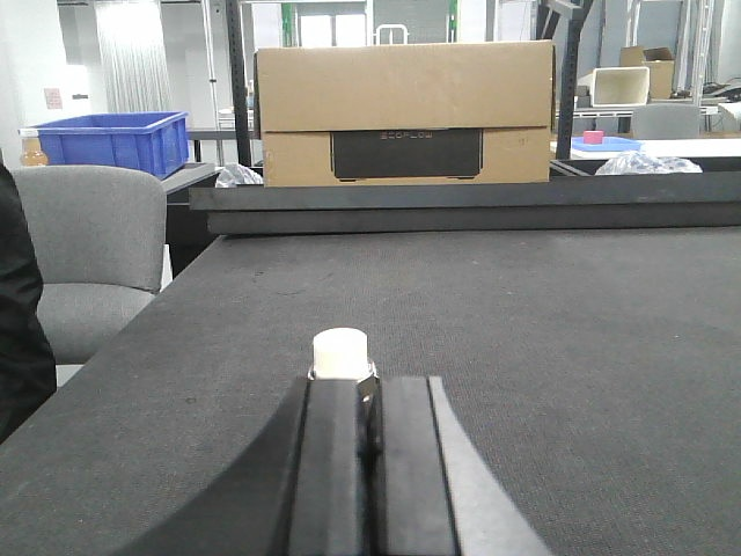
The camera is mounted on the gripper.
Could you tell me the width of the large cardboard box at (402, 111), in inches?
8.3in
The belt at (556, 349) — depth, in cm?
52.6cm
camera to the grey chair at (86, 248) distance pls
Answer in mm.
1106mm
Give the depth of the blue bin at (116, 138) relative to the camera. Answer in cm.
136.4cm
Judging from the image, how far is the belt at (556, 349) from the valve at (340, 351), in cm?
26.5cm
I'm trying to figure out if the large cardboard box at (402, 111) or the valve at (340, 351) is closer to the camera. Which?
The valve
